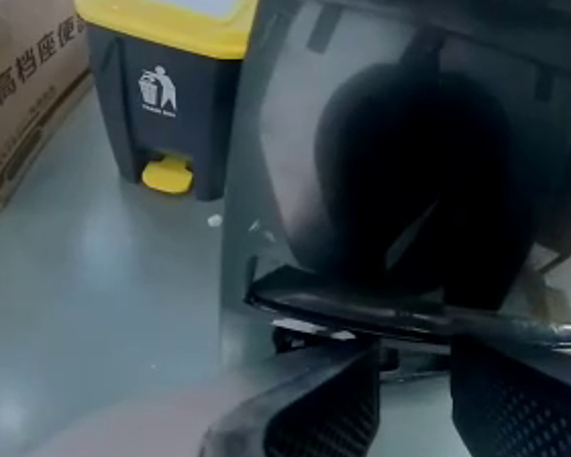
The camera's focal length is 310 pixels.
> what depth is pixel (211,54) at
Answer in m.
~0.49 m.
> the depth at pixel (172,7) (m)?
~0.45 m.
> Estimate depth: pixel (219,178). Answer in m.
~0.84 m.
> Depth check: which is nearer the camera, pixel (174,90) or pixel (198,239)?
Pixel (174,90).
